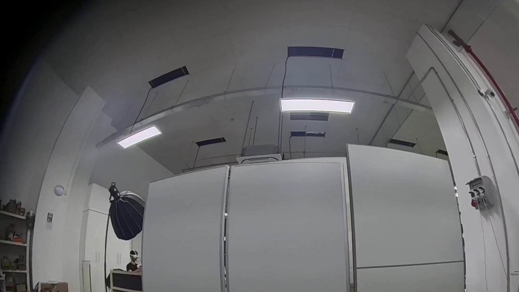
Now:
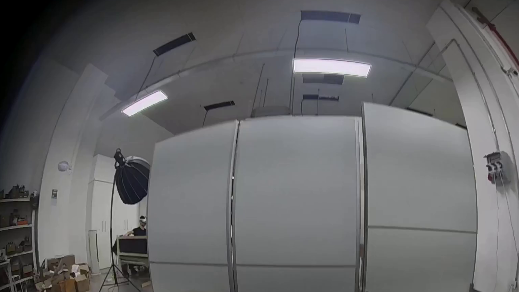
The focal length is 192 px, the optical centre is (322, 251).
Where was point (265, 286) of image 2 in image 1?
out of view
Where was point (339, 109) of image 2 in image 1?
[326, 147]
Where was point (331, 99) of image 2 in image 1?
[318, 135]
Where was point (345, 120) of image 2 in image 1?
[331, 162]
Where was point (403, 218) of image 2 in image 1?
[390, 256]
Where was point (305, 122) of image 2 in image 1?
[293, 167]
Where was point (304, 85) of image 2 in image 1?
[292, 122]
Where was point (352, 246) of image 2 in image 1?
[343, 287]
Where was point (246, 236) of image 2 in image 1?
[240, 280]
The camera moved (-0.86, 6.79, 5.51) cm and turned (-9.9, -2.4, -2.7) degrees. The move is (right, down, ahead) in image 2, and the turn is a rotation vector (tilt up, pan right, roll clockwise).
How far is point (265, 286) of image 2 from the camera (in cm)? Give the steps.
Match in image 1: out of view, so can't triangulate
Depth ≈ 144.8 cm
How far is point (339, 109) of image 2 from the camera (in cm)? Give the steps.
Match in image 1: (326, 147)
Lens distortion: too large to triangulate
Depth ≈ 604.1 cm
